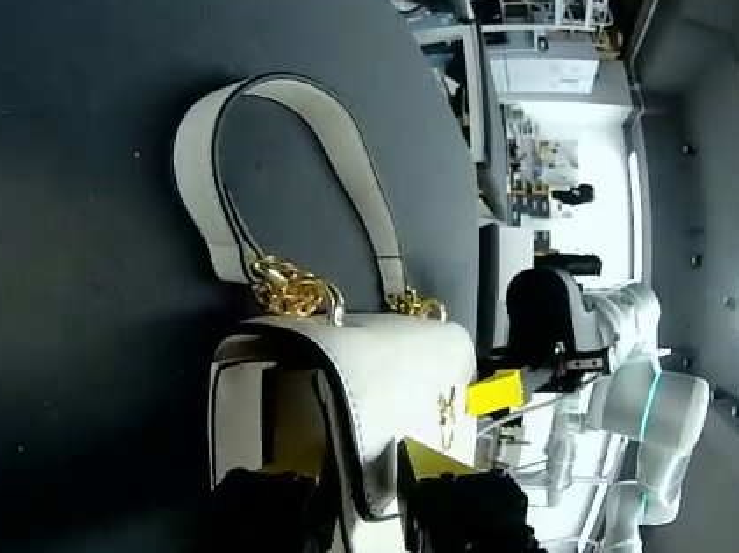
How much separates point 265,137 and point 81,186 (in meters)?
0.083

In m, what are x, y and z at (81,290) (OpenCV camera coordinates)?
(-0.072, 0.002, 0.073)

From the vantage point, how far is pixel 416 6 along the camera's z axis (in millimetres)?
861

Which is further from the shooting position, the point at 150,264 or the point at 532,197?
the point at 532,197

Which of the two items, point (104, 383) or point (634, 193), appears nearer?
point (104, 383)

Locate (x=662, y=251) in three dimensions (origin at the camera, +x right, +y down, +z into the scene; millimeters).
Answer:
(3673, -409, 3604)

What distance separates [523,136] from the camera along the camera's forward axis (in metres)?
4.825

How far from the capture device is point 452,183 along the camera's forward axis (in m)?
0.509

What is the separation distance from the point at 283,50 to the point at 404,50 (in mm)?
216

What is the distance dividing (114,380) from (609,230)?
17.564 ft

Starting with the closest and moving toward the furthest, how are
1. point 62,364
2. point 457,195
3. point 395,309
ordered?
point 62,364 < point 395,309 < point 457,195

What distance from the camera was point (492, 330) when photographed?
4.867 feet

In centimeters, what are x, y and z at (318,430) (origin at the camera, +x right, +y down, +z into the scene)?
(-1.4, 4.1, 9.3)

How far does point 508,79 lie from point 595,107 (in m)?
1.302

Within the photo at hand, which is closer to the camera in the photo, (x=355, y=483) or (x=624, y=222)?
(x=355, y=483)

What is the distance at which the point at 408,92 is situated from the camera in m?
0.321

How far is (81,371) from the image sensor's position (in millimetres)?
71

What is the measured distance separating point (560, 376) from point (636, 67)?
18.439ft

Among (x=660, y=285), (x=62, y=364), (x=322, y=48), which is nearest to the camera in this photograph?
(x=62, y=364)

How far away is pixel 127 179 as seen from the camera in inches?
3.35

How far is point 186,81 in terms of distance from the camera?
3.96 inches

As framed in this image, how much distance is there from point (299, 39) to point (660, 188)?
519.4 cm

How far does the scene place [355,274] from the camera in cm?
22.2
